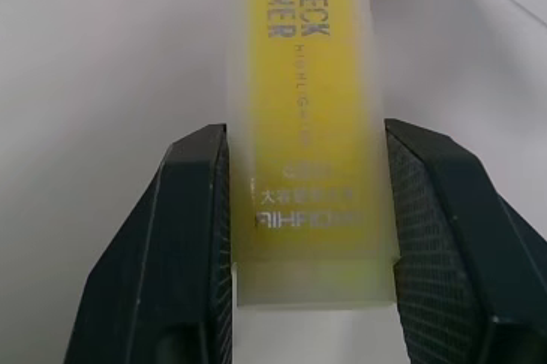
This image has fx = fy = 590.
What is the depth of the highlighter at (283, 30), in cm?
9.6
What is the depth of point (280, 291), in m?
0.081
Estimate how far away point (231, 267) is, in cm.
8.1
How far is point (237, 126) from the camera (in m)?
0.090
